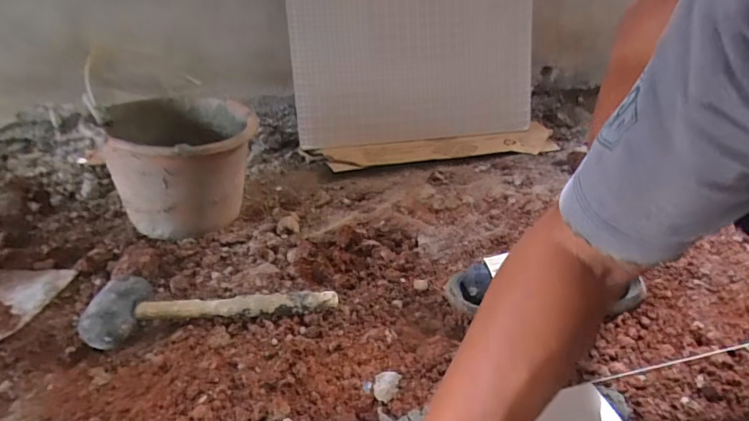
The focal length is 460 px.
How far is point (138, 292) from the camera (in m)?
0.58
